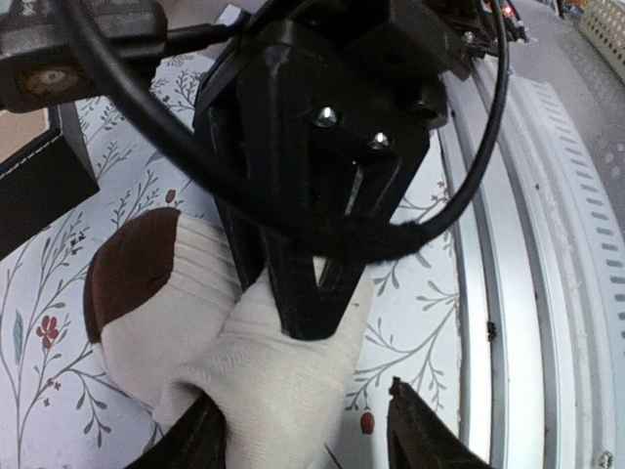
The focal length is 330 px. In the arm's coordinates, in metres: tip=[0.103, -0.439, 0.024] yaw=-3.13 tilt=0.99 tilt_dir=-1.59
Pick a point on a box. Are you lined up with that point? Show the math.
Box: at (46, 173)
Where the gripper would land if it went straight down: (310, 398)
Gap right in the picture ~ -0.130 m
Gap up in the picture ~ 0.086 m
Picture right, in the arm's axes = (cos(yaw), sin(yaw)) = (cos(-3.13), sin(-3.13)) = (-1.000, -0.012)
Picture up, in the arm's axes = (-sin(yaw), cos(yaw)) = (0.012, -1.000)
Move = gap right * picture right + gap up * picture up = -0.130 * (-1.000, -0.012) + 0.086 * (0.012, -1.000) = (0.131, -0.084) m
New position = tip + move = (0.103, -0.439) + (0.131, -0.084) = (0.234, -0.523) m
Length of the move = sqrt(0.131**2 + (-0.084)**2) = 0.156 m
Lined up (within 0.02 m)? 0.156 >= 0.02, so no
